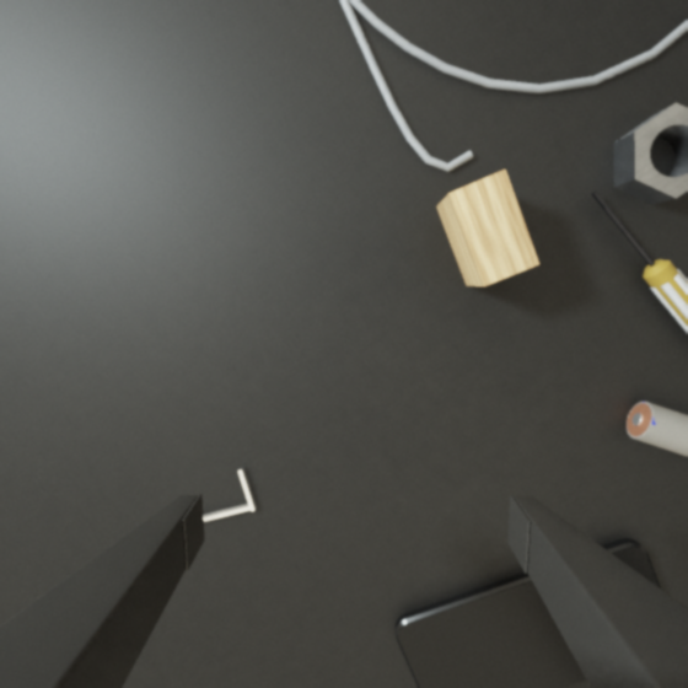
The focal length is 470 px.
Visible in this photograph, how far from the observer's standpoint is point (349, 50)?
0.248 meters

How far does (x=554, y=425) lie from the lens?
0.270 meters

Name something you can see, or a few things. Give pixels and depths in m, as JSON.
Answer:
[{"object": "phone", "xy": [498, 634], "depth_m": 0.280}, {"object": "hex key", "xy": [236, 509], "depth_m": 0.283}, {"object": "nut", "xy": [637, 161], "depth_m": 0.229}, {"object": "block", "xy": [487, 231], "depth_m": 0.218}, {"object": "screwdriver", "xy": [657, 273], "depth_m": 0.243}]

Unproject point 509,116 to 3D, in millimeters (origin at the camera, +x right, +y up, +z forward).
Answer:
(87, 120, 248)

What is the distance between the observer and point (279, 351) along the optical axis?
0.893ft

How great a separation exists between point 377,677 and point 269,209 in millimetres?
295

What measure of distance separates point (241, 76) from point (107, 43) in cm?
7.5

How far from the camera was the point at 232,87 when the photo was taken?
0.254 m

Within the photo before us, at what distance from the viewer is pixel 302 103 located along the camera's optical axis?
253mm

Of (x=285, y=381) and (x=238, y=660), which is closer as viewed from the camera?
(x=285, y=381)

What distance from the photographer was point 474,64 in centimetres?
24.6

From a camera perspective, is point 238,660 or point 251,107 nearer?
point 251,107

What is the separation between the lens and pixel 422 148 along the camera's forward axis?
24.9 cm

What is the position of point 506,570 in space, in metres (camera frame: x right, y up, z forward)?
(0.098, -0.137, 0.283)

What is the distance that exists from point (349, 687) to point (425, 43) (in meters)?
0.382

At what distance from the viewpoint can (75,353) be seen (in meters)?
0.279

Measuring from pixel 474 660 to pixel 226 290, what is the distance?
26.5cm
